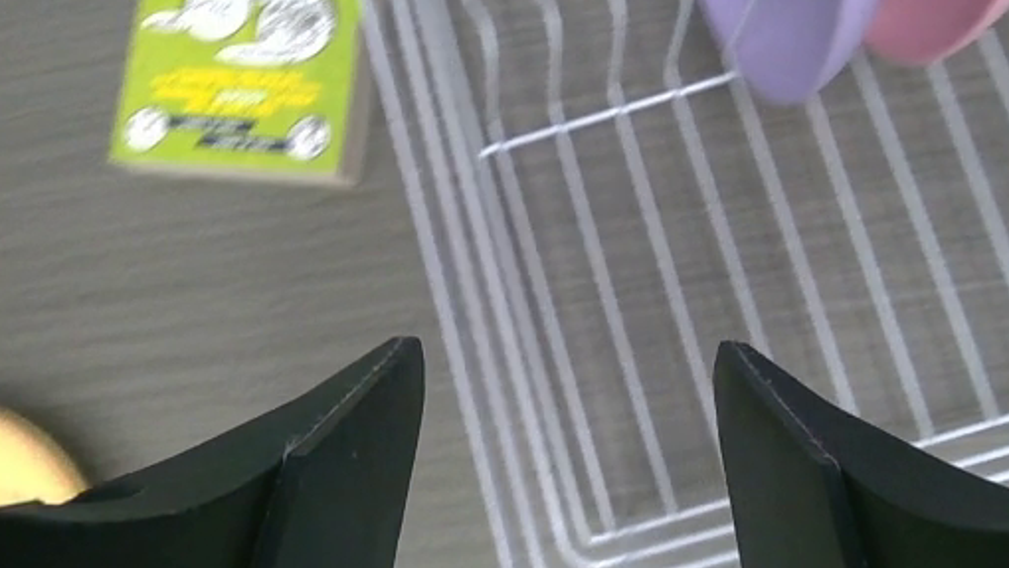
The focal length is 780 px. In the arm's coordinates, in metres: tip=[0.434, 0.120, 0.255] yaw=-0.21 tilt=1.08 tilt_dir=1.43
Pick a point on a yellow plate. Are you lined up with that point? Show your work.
Yellow plate: at (2, 464)
Going straight down, the gripper lands at: (637, 397)
Offset right in the image: about -0.319 m
Offset up in the image: about -0.035 m
Image right, in the arm's axes = (cos(yaw), sin(yaw)) = (cos(-0.21), sin(-0.21)) = (0.978, -0.208)
Image up, in the arm's axes = (-sin(yaw), cos(yaw)) = (0.208, 0.978)
Move = offset right * image right + offset up * image up = -0.319 * (0.978, -0.208) + (-0.035) * (0.208, 0.978) = (-0.319, 0.032) m
Target = tip + move = (0.434, 0.120) + (-0.319, 0.032) = (0.115, 0.152) m
Distance to move = sqrt((-0.319)^2 + 0.032^2) = 0.321 m
Lined up (within 0.02 m)? 0.321 >= 0.02, so no
